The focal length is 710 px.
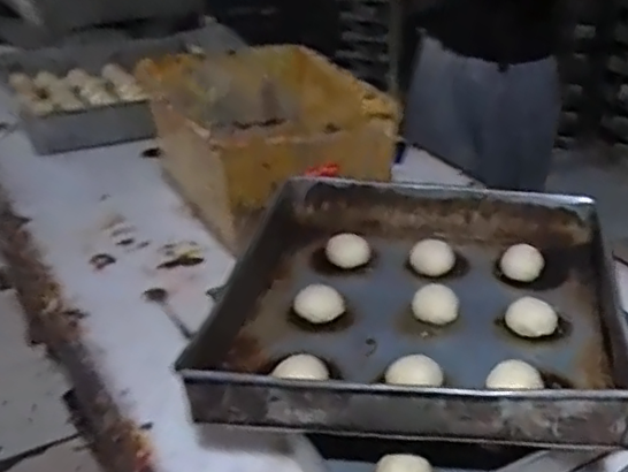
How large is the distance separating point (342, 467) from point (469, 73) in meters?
1.326

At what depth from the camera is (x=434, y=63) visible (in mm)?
1861

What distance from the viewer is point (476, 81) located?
1777 mm

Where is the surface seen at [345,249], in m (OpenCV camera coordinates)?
(0.041, 0.018, 0.883)

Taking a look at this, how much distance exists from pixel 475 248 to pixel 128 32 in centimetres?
134.7

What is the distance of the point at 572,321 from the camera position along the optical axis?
2.495 feet

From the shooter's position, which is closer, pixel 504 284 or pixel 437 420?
pixel 437 420

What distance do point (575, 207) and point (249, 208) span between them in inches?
17.09

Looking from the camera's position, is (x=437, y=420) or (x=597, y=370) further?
(x=597, y=370)

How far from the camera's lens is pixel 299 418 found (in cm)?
63.2

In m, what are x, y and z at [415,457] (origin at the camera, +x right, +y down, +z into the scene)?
(0.099, 0.218, 0.675)

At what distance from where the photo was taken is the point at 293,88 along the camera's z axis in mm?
1275

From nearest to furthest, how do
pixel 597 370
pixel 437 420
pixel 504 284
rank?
pixel 437 420
pixel 597 370
pixel 504 284

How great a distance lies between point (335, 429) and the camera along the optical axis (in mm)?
618

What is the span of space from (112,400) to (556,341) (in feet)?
1.612

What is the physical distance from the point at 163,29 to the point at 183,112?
2.925ft

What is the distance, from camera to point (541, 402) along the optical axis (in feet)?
1.840

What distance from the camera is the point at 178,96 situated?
4.019 feet

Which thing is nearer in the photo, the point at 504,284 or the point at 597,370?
the point at 597,370

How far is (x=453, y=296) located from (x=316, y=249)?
0.206 m

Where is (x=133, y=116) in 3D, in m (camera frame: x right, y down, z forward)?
(-0.311, -0.202, 1.404)

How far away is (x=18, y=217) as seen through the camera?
1197 mm

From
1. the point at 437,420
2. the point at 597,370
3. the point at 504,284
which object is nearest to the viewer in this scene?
the point at 437,420
